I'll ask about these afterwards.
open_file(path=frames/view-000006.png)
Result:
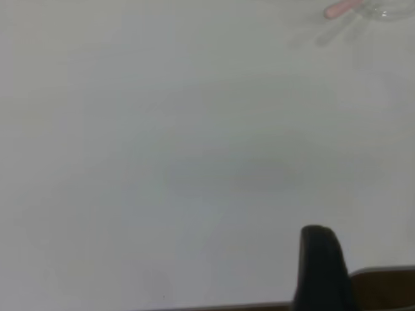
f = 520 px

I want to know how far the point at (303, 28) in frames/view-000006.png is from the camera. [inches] Maybe 22.1 inches.
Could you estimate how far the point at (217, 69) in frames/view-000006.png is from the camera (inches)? Close to 21.8 inches.
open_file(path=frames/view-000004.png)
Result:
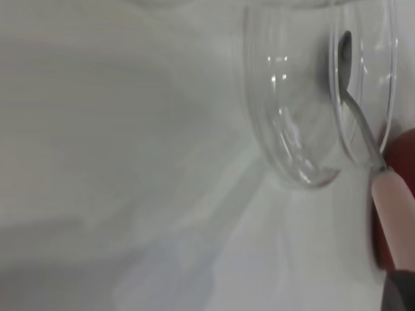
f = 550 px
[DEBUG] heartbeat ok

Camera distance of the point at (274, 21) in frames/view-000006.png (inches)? The point at (274, 21) in frames/view-000006.png sits about 22.5 inches away.
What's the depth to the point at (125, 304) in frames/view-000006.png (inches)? I'd estimate 18.3 inches.
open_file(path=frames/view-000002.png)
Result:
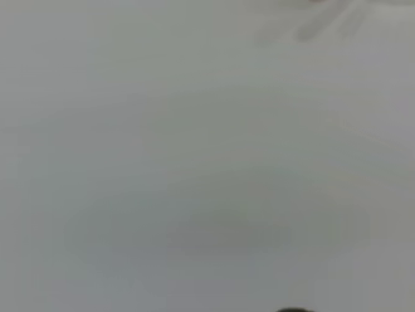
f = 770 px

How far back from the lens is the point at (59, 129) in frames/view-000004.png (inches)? Depth: 4.4 inches.
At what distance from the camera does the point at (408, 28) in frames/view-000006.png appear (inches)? Around 21.4 inches.
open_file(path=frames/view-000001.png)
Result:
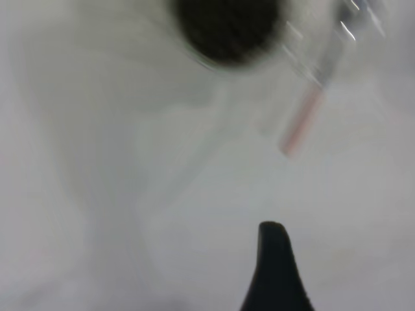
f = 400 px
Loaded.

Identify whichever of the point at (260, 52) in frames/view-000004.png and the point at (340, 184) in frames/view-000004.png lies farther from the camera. The point at (340, 184) in frames/view-000004.png, I'd say.
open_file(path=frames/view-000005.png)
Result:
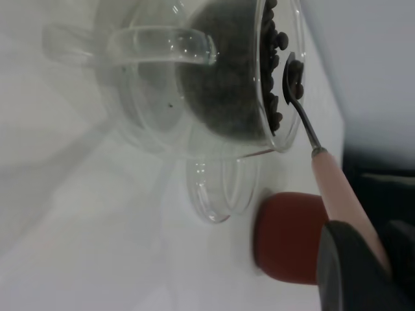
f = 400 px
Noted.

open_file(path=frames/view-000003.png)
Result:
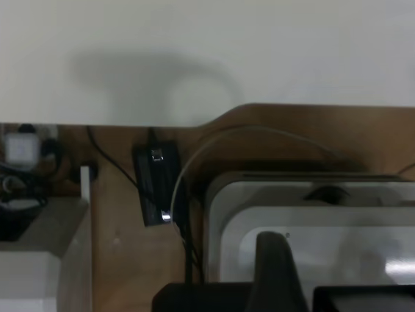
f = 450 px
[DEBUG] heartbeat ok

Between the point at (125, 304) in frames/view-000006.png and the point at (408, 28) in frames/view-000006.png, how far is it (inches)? Best guess: 15.7 inches.
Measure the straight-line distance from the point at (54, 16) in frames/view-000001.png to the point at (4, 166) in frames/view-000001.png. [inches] Just about 5.3 inches.
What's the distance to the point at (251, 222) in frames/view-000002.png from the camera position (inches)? Maybe 19.8 inches.
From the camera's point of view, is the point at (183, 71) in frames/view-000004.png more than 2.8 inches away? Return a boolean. True
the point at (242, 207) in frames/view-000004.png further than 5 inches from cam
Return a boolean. True
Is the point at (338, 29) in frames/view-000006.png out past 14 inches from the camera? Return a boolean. True
